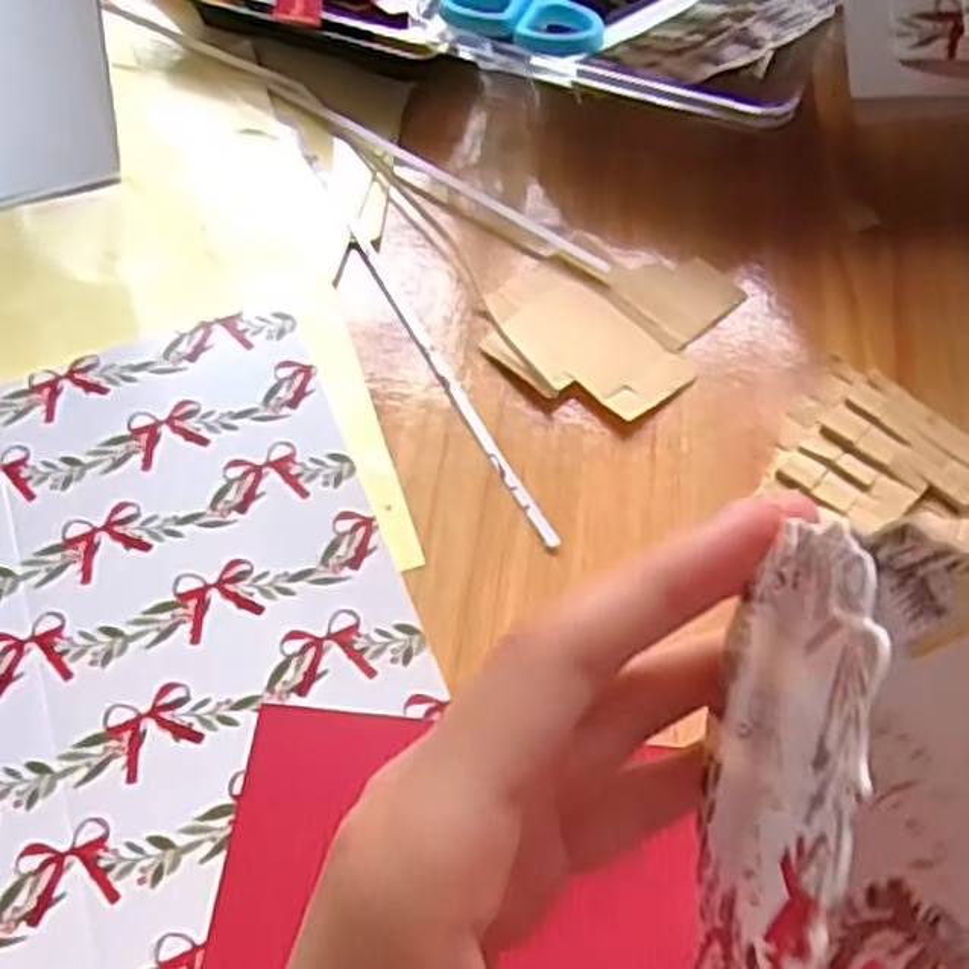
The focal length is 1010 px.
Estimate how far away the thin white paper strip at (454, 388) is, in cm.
28.1
